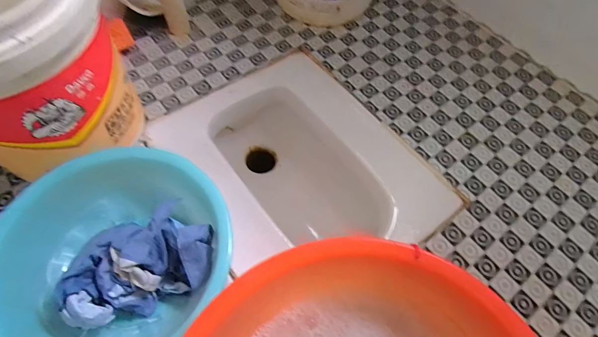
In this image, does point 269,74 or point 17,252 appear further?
point 269,74

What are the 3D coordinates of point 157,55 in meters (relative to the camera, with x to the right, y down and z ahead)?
(-0.325, -0.258, 0.777)

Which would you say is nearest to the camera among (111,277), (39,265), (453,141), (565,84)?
(111,277)

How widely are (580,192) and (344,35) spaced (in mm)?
592

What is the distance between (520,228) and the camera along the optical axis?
0.599m

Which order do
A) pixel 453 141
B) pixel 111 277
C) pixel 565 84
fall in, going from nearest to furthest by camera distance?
pixel 111 277 < pixel 453 141 < pixel 565 84

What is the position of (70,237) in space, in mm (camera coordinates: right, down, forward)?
(-361, 109, 537)

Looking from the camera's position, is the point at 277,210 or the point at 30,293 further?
the point at 277,210

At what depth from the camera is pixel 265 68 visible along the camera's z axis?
2.550ft

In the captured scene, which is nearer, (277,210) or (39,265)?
(39,265)

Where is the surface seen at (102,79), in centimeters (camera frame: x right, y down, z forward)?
(-29.2, -13.2, 50.4)

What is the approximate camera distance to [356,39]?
828 millimetres

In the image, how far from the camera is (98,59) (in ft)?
1.593

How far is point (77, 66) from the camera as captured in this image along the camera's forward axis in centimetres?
44.7

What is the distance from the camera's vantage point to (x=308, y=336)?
476 mm

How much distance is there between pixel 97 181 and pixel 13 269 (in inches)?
6.07

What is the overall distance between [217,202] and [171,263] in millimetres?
107

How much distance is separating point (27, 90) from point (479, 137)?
0.755 m

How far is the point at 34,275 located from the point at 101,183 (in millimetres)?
156

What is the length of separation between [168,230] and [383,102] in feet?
1.655

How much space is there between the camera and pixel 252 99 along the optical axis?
2.439 ft

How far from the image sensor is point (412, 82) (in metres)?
0.762

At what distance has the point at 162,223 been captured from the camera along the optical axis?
0.474 meters
